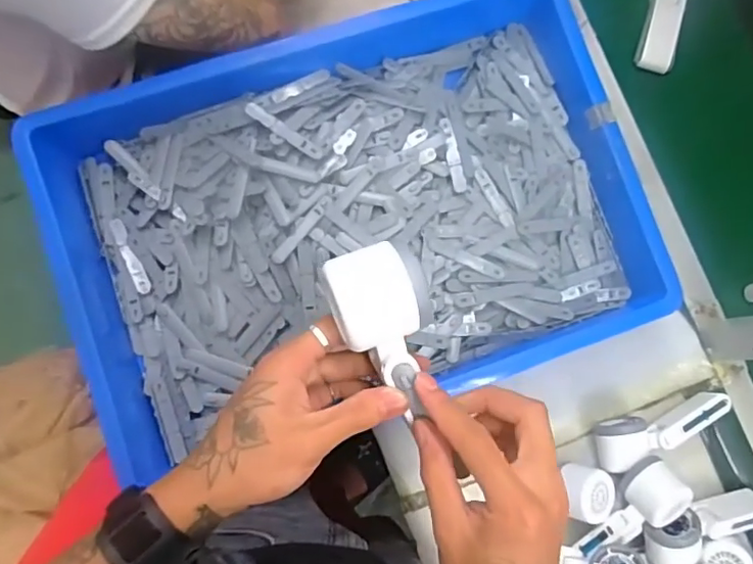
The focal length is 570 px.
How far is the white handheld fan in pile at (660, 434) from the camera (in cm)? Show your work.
Edges: (596, 452), (730, 410)
True size ≈ 16.8 cm
Size in pixels = √((730 - 596)² + (452 - 410)²) = 140 px
Distance from the camera = focal length · true size / size in pixels = 570 · 16.8 / 140 = 68.4 cm
